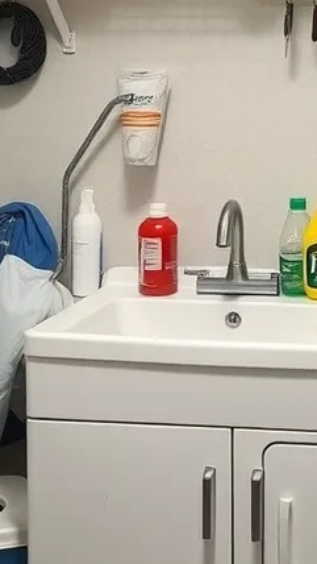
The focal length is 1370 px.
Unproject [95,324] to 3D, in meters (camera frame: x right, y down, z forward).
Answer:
(-0.13, 0.09, 2.85)

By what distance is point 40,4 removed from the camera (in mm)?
3088

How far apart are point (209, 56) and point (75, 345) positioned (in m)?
0.81

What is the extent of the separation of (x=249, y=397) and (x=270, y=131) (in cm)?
74

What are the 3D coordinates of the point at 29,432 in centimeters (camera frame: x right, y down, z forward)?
(-24, 28, 262)

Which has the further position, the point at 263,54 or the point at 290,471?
the point at 263,54

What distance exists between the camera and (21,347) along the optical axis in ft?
9.59

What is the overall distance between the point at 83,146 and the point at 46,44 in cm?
25

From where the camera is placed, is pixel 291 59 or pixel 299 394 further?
pixel 291 59

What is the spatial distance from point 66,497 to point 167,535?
0.66 feet

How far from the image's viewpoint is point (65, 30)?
306cm

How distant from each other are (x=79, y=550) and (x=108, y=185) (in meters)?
0.88

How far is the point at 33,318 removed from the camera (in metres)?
2.93

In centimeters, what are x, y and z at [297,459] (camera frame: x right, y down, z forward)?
(25, 32, 251)

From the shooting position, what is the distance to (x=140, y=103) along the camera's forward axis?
3.00 metres

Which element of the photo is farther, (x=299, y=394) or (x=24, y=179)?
(x=24, y=179)

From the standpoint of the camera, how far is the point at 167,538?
2.58 m

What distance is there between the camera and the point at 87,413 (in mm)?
2585

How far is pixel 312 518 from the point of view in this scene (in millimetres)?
2516

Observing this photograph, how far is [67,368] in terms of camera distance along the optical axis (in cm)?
258

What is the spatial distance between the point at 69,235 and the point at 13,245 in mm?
138
